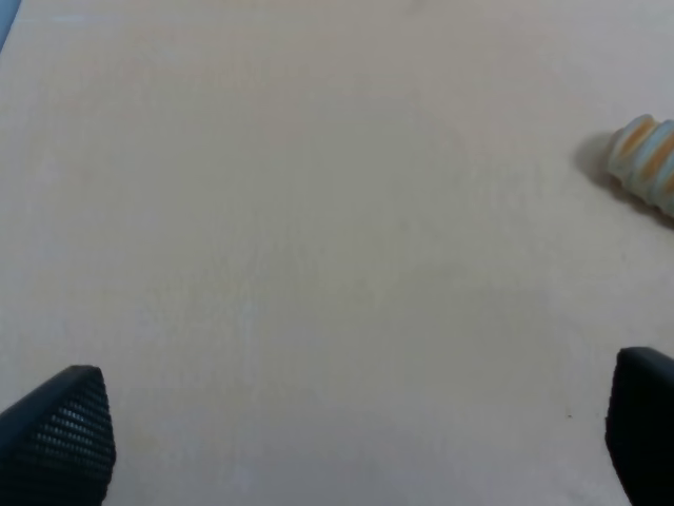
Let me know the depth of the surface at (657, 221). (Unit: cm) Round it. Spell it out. forty-four centimetres
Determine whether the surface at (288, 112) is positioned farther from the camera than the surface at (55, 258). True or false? true
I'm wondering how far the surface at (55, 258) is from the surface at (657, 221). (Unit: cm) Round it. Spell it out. forty centimetres
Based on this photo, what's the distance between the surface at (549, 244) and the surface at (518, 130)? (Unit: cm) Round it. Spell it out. ten centimetres
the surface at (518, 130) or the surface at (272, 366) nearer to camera the surface at (272, 366)
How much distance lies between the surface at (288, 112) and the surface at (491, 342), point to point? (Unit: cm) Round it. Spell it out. twenty-three centimetres
